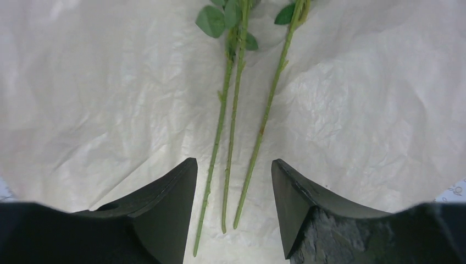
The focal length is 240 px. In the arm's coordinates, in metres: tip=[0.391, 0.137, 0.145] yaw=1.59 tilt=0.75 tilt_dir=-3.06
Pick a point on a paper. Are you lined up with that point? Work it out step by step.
Paper: pixel (112, 64)
Spot straight below the gripper: (242, 134)
Error right in the picture ≈ -0.159 m
Error up in the picture ≈ 0.086 m
Picture right, in the arm's axes = (cos(yaw), sin(yaw)) = (cos(1.59), sin(1.59)) = (-0.019, 1.000)
Picture up, in the arm's axes = (-sin(yaw), cos(yaw)) = (-1.000, -0.019)
Move = error right · picture right + error up · picture up = -0.159 · (-0.019, 1.000) + 0.086 · (-1.000, -0.019) = (-0.083, -0.161) m
Goal = tip + move = (0.391, 0.137) + (-0.083, -0.161) = (0.308, -0.024) m
Distance to move = √((-0.083)² + (-0.161)²) = 0.181 m
Lined up (within 0.02 m)? 0.181 ≥ 0.02, so no
